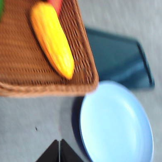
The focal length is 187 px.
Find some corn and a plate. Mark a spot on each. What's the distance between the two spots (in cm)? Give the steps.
Corn: at (53, 39), depth: about 32.0 cm
Plate: at (116, 132), depth: about 39.9 cm
Difference in the image plane: about 21.7 cm
Depth difference = 39.9 - 32.0 = 7.9 cm
Total distance = sqrt(difference in the image plane^2 + depth difference^2) = sqrt(21.7^2 + 7.9^2) = 23.1 cm
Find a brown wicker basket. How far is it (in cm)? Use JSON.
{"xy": [7, 79], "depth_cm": 29.5}
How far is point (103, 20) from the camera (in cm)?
51.9
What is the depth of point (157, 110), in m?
0.514
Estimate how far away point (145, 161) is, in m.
0.404
